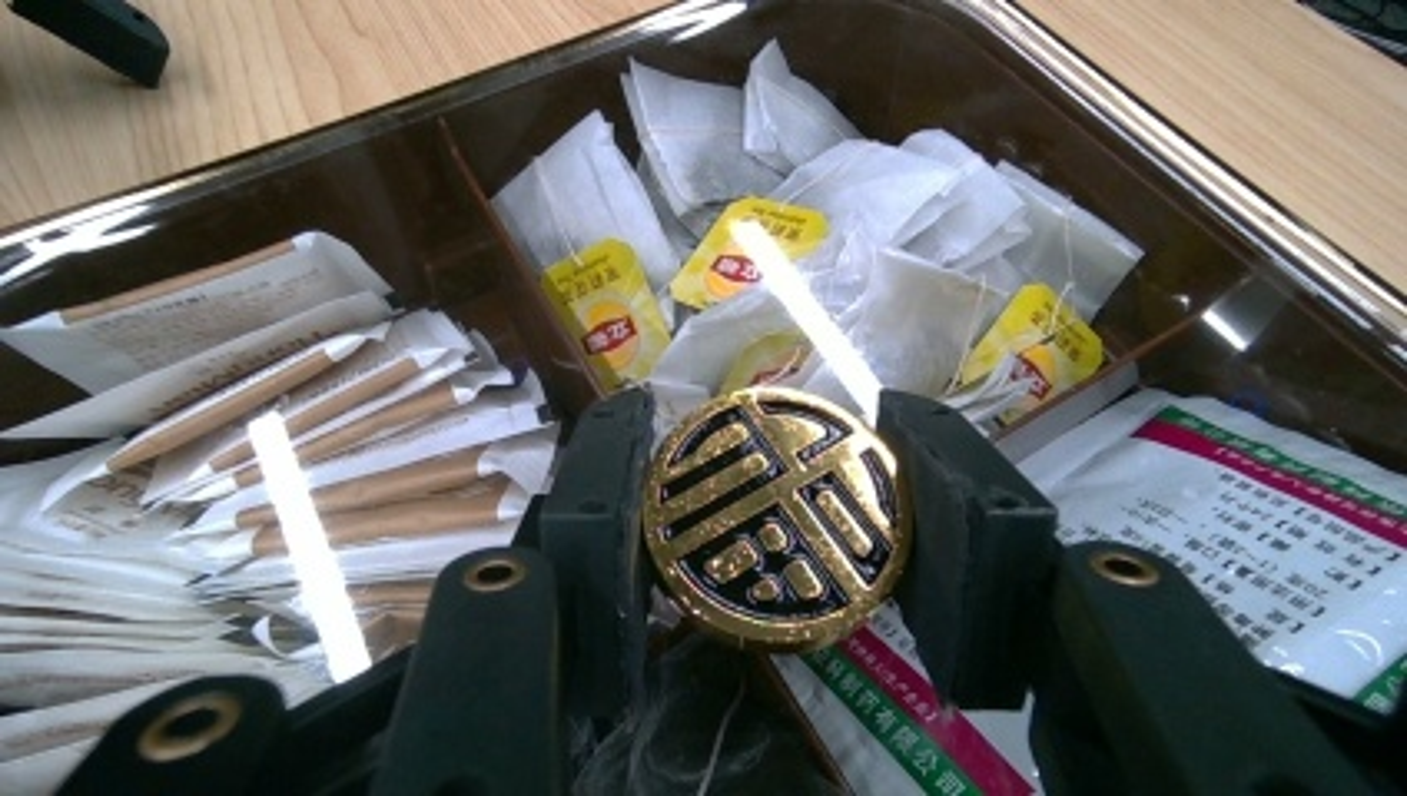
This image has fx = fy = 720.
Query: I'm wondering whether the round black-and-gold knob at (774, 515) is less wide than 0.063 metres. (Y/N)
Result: Y
